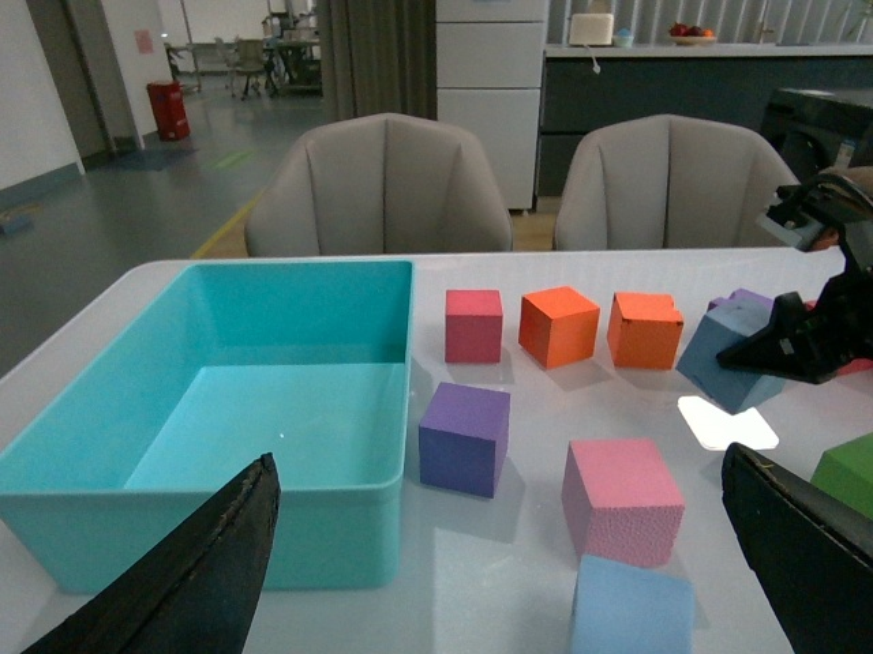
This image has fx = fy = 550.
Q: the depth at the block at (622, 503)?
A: 13.2 in
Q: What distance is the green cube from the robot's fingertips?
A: 14.8 in
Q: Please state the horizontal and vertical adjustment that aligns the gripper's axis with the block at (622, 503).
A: 4.2 in to the right / 7.4 in down
